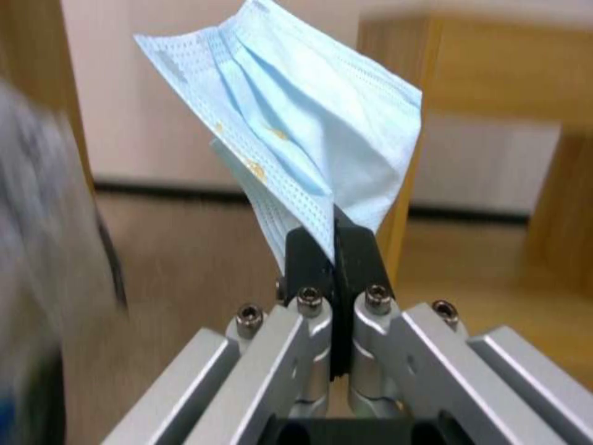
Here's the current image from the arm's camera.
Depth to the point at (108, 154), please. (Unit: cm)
100.8 cm

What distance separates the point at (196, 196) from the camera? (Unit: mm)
1052 mm

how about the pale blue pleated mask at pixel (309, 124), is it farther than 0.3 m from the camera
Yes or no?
No

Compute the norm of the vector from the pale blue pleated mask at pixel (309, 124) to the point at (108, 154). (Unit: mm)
1086 mm

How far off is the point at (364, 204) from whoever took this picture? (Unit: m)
0.144 m

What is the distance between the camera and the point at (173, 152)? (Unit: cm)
100.8 cm

